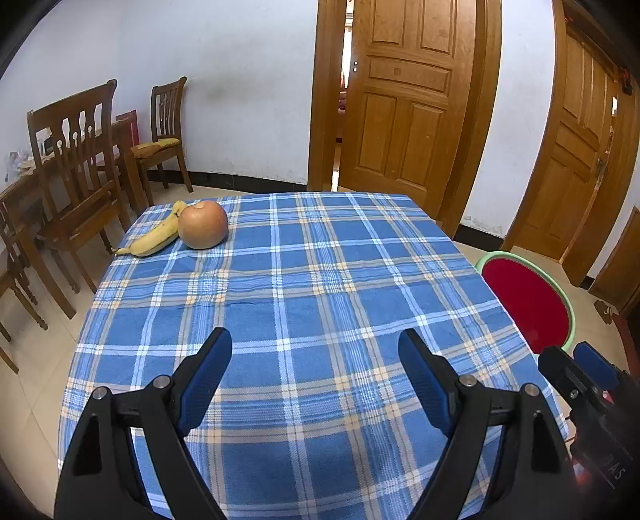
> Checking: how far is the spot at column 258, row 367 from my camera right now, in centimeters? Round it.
~20 cm
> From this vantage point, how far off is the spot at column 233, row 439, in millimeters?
~151 mm
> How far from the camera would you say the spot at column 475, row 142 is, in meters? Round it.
~0.99 m
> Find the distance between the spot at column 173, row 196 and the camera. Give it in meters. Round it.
~1.64 m
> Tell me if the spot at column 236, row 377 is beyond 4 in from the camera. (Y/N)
Y
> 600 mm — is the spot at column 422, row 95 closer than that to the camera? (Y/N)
N
